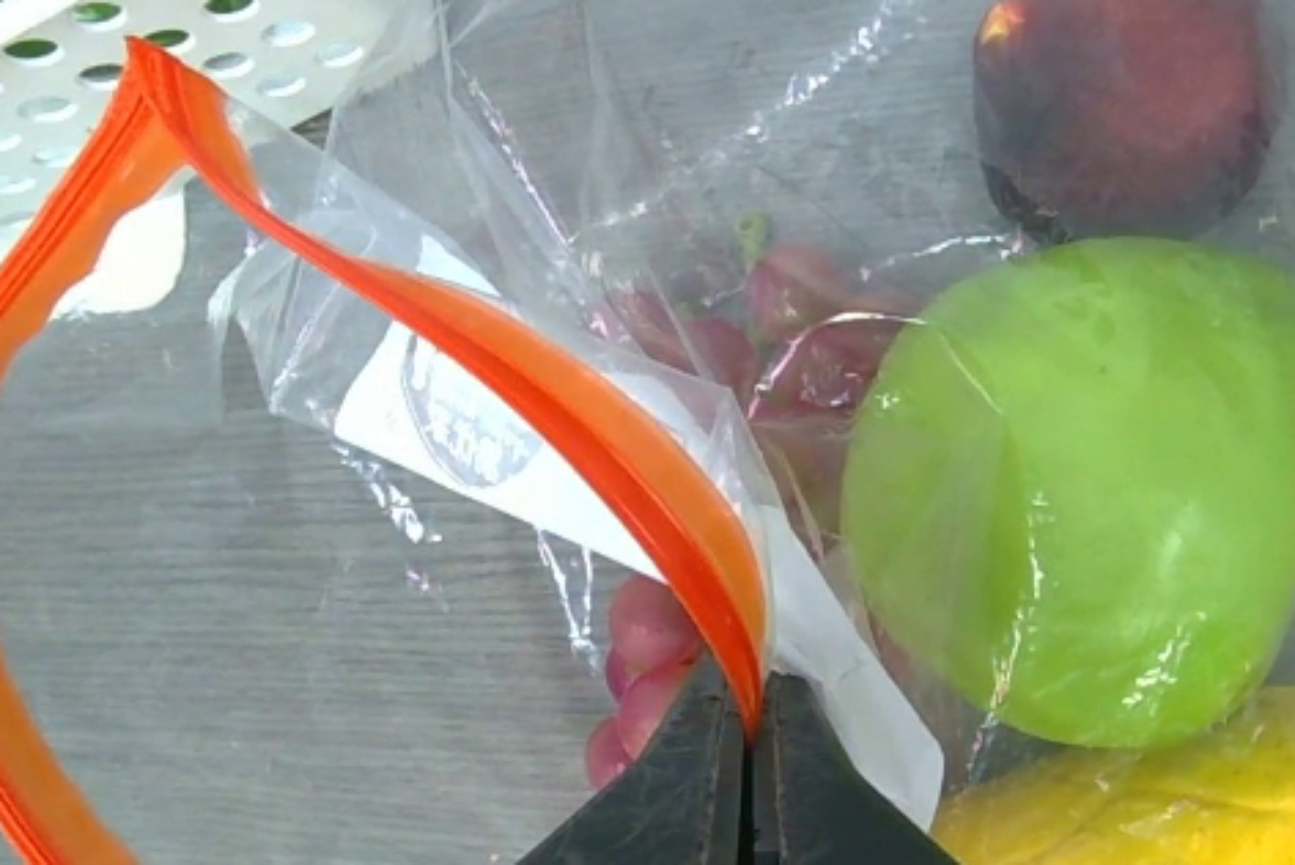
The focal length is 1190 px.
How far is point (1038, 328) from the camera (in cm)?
16.2
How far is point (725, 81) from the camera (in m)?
0.242
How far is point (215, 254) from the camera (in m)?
0.281
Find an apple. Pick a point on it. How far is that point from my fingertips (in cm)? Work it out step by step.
Where the fingertips would meet: at (747, 701), depth ≈ 14.9 cm
Apple: at (1109, 410), depth ≈ 15.7 cm
Ahead = object depth - fingertip depth = 15.7 - 14.9 = 0.8 cm
Right of the fingertips ≈ 4.8 cm
Down from the fingertips ≈ -3.7 cm
Distance = √(ahead² + right² + down²) = √(0.8² + 4.8² + (-3.7)²) = 6.1 cm
